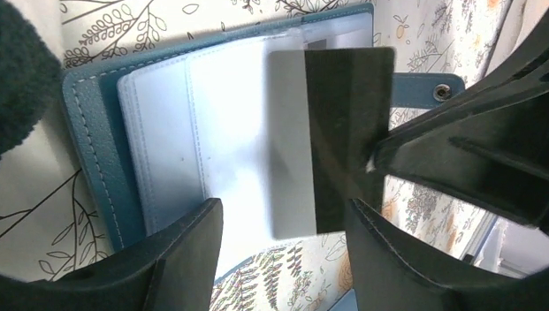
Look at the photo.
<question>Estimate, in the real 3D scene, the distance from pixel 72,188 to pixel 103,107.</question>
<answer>About 2.7cm apart.</answer>
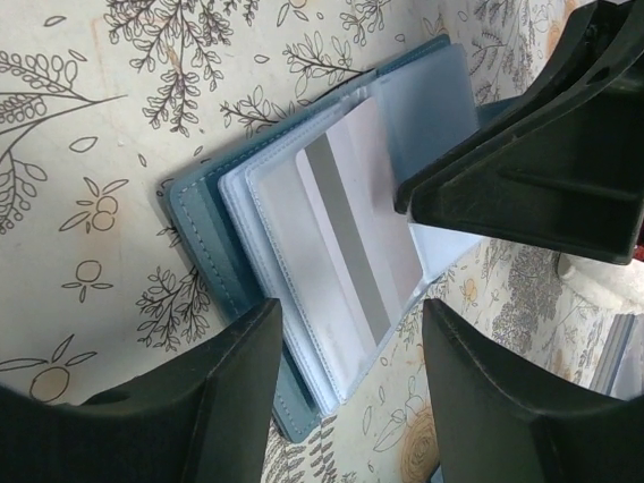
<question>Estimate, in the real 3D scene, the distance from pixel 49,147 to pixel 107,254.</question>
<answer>About 2.8cm apart.</answer>
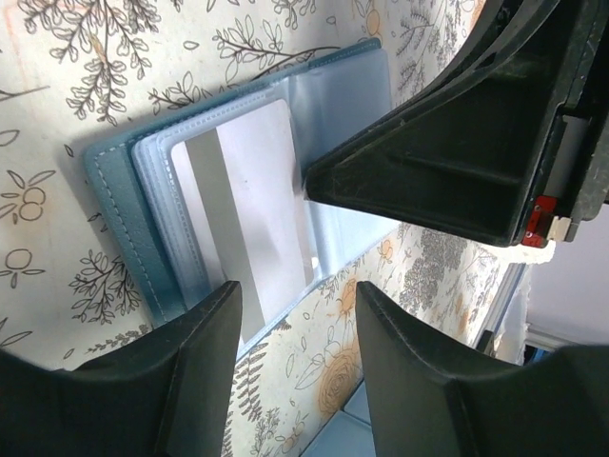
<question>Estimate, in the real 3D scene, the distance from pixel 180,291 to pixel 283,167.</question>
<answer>About 6.1cm apart.</answer>
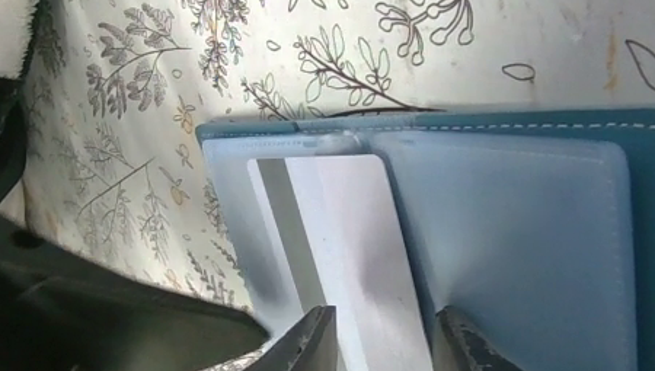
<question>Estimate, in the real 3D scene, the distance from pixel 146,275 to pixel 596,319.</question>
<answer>About 26.1cm apart.</answer>
